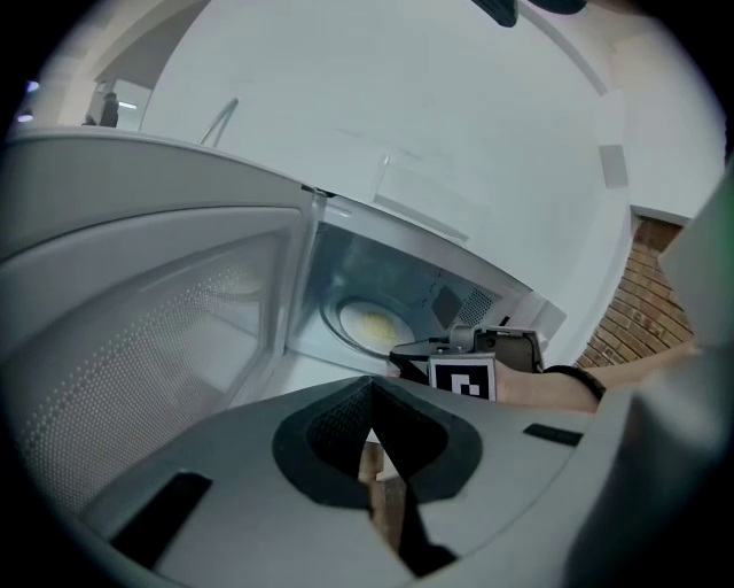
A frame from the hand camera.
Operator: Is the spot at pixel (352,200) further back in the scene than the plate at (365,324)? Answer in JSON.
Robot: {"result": false}
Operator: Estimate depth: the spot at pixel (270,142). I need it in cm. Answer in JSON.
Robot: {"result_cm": 37.7}
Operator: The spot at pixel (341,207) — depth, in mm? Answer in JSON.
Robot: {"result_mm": 170}
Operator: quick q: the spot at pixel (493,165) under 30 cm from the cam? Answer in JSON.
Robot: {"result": false}
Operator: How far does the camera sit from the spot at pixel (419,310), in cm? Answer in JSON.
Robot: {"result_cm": 47.9}
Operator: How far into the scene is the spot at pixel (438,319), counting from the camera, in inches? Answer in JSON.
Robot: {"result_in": 14.8}
